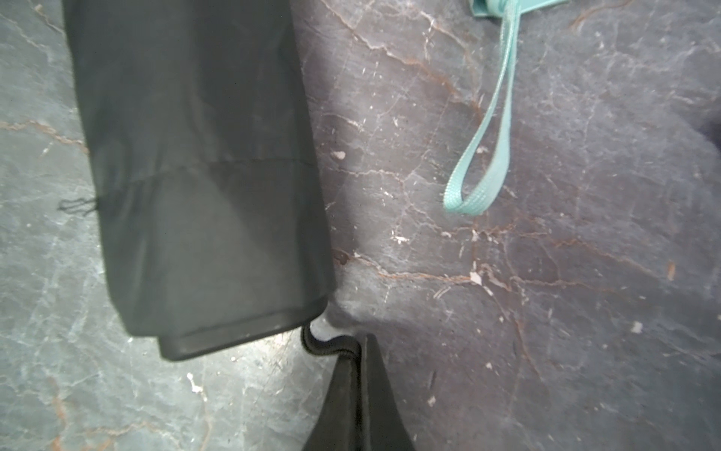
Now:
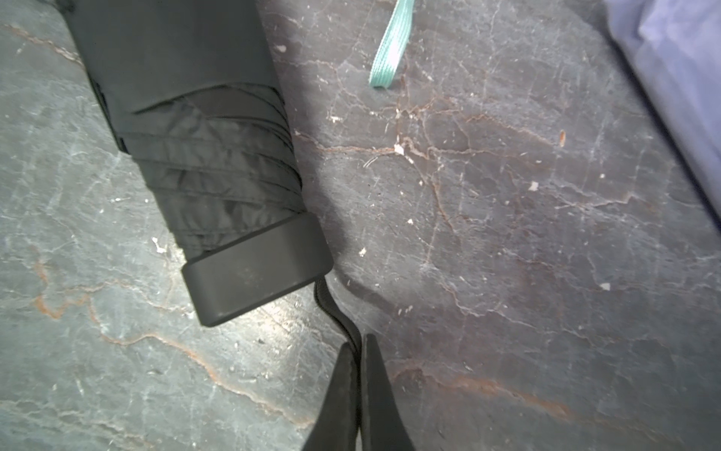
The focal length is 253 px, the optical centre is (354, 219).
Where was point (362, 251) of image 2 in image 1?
[431, 400]
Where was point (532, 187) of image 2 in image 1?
[635, 329]
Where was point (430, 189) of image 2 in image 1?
[513, 327]
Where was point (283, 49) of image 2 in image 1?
[341, 155]
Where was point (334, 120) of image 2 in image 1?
[399, 240]
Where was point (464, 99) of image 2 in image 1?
[552, 220]
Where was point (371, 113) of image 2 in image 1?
[443, 234]
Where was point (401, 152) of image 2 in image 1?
[478, 282]
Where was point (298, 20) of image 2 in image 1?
[359, 123]
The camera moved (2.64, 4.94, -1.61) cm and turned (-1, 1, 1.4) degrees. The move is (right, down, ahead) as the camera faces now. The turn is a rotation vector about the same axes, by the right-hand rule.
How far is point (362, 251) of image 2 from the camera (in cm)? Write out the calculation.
Match in image 1: (431, 400)
Lens distortion: small, but non-square pixels can throw off triangulation
Estimated depth ≈ 11.6 cm
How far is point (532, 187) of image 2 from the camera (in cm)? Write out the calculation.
Match in image 1: (635, 329)
Lens distortion: small
Corrected for the turn = (635, 329) rotated by (1, -1, -1.4) degrees = (626, 315)
Shift in y = 315 - 187 = 128 px
Pixels from centre = 315 - 219 = 96 px
Depth = (focal length * move down - pixels from centre * move ahead) / shift = (253 * 4.94 - 96 * (-1.61)) / 128 = (1249.82 - (-154.56)) / 128 = 1404.38 / 128 = 11.0 cm
